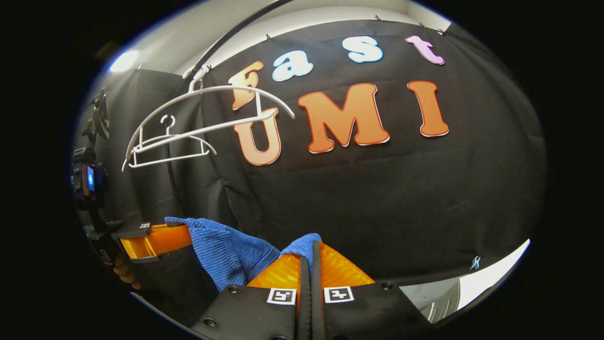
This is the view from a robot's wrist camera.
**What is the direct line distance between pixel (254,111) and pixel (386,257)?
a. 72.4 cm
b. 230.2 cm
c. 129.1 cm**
c.

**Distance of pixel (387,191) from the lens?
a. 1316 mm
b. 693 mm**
b.

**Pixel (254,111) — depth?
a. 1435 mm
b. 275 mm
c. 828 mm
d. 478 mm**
c.

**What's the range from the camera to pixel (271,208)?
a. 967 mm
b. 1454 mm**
a.

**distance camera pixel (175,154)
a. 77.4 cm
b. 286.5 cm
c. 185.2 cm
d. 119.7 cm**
a.

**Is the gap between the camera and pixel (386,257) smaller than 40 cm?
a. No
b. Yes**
a.

